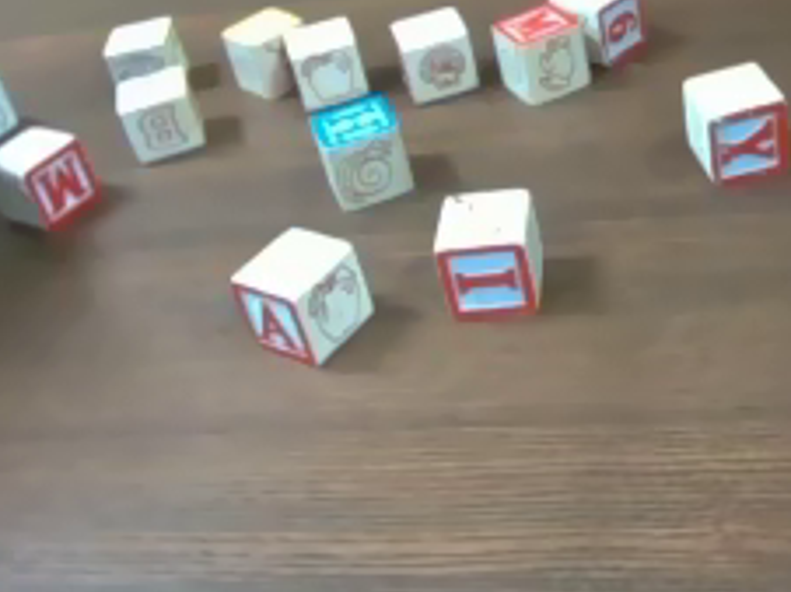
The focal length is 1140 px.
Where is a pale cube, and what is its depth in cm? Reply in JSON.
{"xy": [733, 103], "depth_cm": 40.2}
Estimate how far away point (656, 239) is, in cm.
39.2
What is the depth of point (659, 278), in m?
0.375
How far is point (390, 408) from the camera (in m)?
0.346
